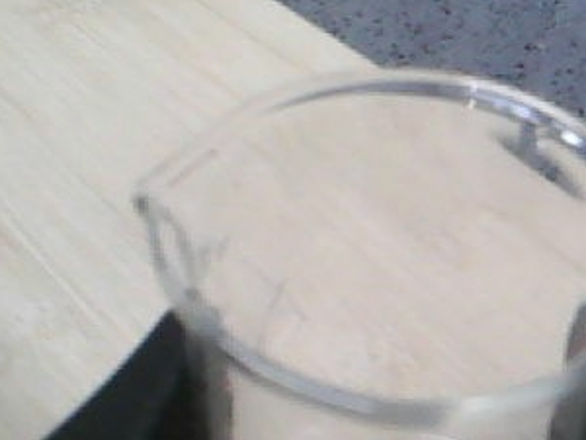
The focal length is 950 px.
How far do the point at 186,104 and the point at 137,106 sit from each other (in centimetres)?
1.1

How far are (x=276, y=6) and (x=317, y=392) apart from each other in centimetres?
19.4

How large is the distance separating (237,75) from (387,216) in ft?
0.424

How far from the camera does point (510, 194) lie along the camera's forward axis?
0.114 m

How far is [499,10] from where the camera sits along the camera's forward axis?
0.292 meters

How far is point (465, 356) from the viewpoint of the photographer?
0.138 m

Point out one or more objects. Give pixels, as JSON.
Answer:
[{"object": "beaker", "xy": [399, 313]}]

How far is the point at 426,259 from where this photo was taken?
0.124 m

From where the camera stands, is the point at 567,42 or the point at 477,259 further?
the point at 567,42

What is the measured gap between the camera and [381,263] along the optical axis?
12.3cm

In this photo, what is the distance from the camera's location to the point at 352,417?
8.1 centimetres

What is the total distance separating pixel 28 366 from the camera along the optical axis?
0.573 feet

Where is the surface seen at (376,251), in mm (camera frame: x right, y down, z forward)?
(10, 4, 121)

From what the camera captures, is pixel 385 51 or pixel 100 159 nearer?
pixel 100 159

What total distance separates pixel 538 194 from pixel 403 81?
0.023m

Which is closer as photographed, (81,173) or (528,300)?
(528,300)

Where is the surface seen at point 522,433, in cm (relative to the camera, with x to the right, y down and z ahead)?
(2.1, 1.9, 8.8)

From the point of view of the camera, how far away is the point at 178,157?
0.674ft
